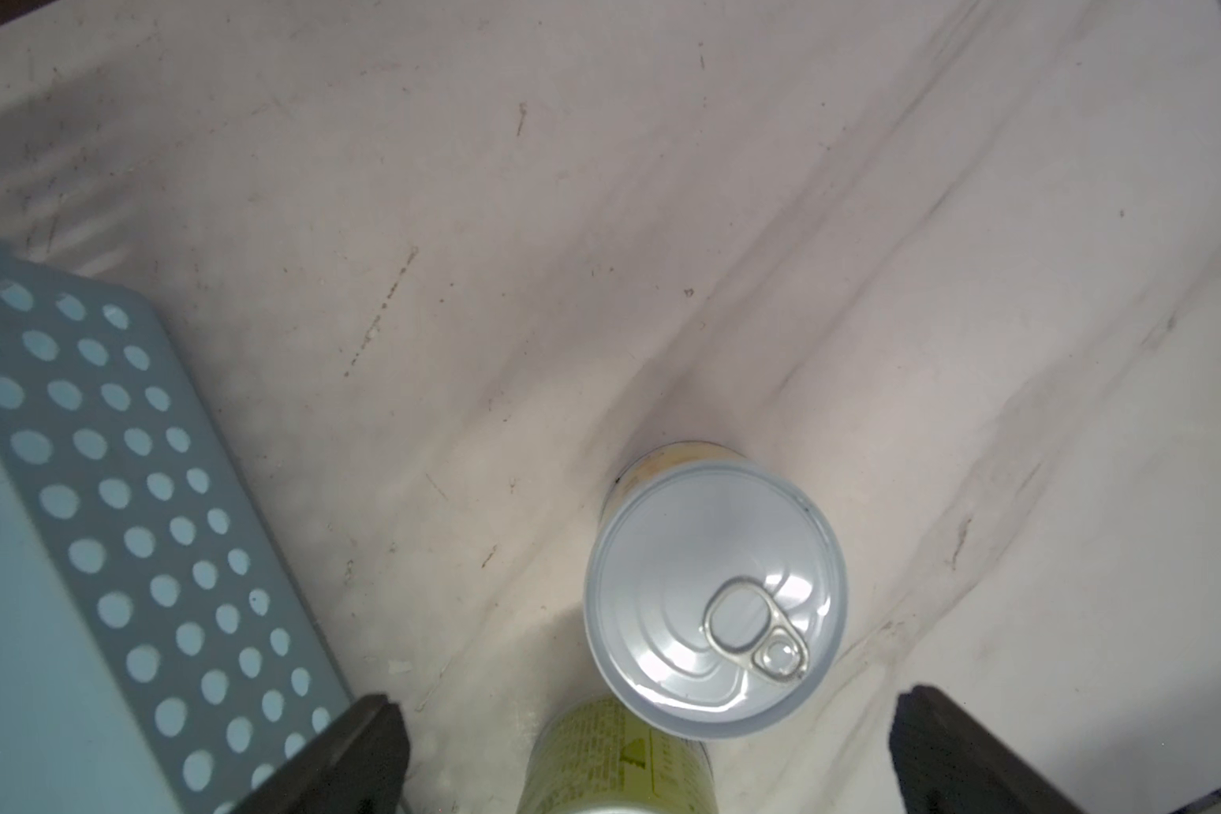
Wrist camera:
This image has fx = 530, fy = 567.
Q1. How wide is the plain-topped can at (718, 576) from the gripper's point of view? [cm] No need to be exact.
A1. about 7 cm

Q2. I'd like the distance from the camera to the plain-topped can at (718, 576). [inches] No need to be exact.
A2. about 6 in

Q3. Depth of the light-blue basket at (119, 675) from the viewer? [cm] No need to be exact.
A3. about 13 cm

